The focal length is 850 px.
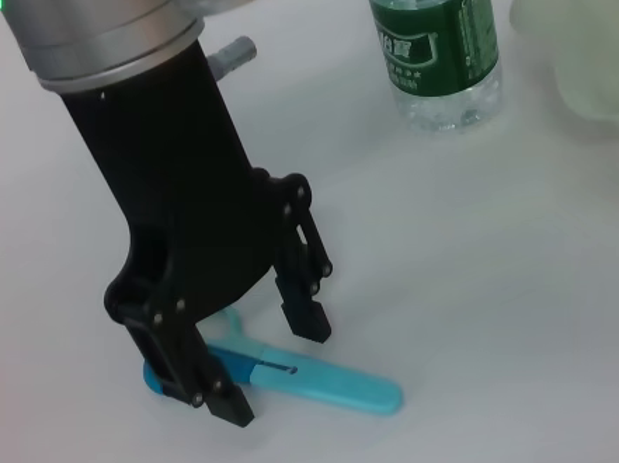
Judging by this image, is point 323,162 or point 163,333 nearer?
point 163,333

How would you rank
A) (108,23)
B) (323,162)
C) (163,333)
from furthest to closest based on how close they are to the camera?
(323,162) → (163,333) → (108,23)

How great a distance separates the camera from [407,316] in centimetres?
37.9

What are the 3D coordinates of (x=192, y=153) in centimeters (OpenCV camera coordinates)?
(-3.7, -2.5, 27.5)

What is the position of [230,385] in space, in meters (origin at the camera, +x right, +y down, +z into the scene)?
(-0.029, 0.058, 0.324)

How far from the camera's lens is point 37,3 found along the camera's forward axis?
0.24m

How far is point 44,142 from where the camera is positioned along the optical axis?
0.54 meters

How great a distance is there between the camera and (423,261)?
397 millimetres

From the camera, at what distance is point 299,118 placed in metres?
0.49

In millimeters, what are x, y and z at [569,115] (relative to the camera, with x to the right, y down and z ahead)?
(135, -60, 433)

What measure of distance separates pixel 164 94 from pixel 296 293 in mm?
122

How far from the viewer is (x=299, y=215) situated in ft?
1.08

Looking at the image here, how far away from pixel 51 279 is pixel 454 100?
0.23m

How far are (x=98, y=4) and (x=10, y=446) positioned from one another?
23.2 centimetres

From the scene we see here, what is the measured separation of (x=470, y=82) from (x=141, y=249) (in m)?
0.21

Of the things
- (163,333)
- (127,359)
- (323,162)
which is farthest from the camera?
(323,162)

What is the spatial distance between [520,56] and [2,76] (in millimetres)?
356

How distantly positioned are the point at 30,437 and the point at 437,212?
0.701 ft

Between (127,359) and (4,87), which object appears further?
(4,87)

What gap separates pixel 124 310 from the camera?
283 millimetres

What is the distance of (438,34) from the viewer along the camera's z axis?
398 mm

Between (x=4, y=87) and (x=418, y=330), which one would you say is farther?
(x=4, y=87)

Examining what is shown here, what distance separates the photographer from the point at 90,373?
410mm
